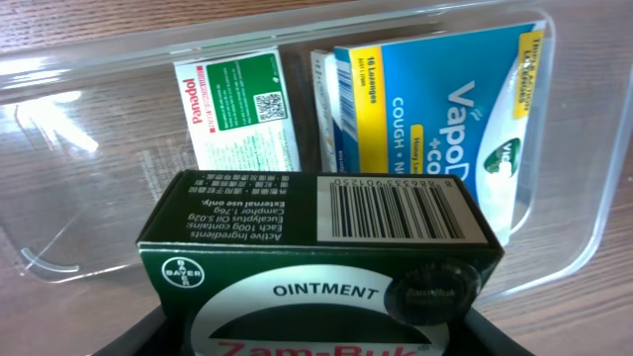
| pixel [409, 28] z distance from camera (centimetres) | 19.7 |
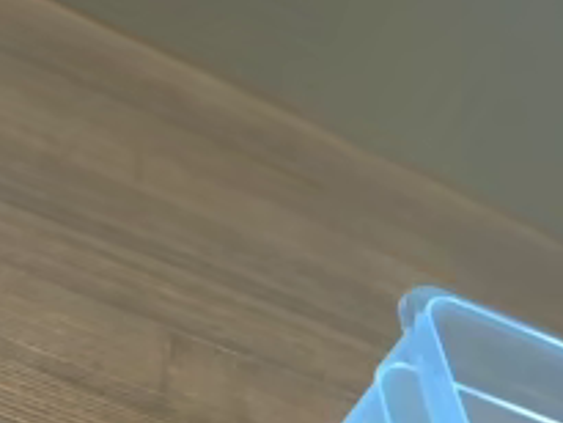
| pixel [352, 330] z distance from camera (centimetres) | 47.4 |
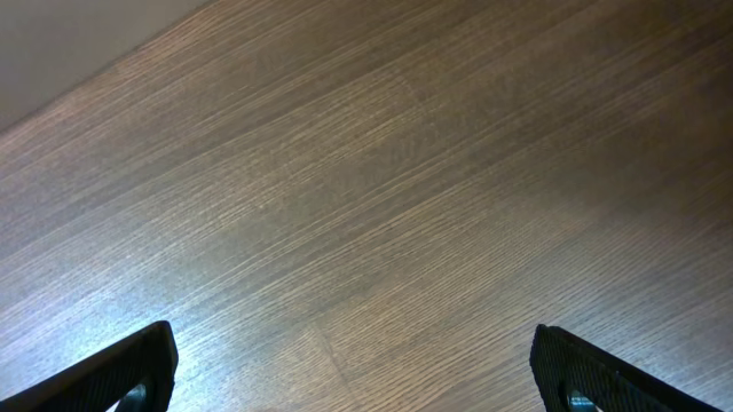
| pixel [173, 82] z distance from camera (centimetres) | 32.5 |
